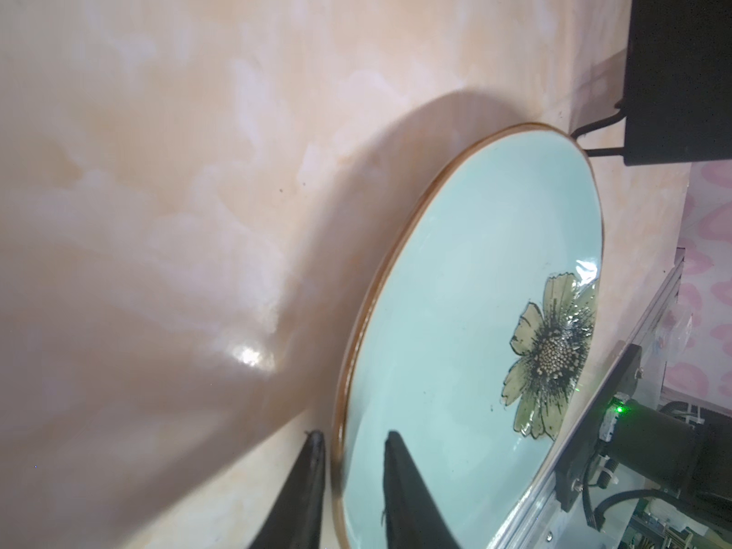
distance camera the spot at (524, 266)
Report lengths in centimetres. Leave out the unit.
16.1
distance camera the spot at (174, 31)
Report lengths in centimetres. Leave out the unit.
6.5
distance camera the spot at (680, 56)
Report lengths in centimetres. Leave out the unit.
14.0
distance camera the spot at (150, 479)
Report lengths in centimetres. Leave out the unit.
8.0
distance camera the spot at (406, 58)
Report lengths in centimetres. Leave out the unit.
10.3
distance camera the spot at (530, 460)
Report lengths in centimetres. Leave out the unit.
19.6
So how far is the spot at (406, 58) from the spot at (150, 479) (centimetres)? Leave out the unit.
14.1
Measure the straight-line distance from the spot at (174, 31) to the spot at (680, 56). Report lengths in centimetres. Leave out the unit.
19.7
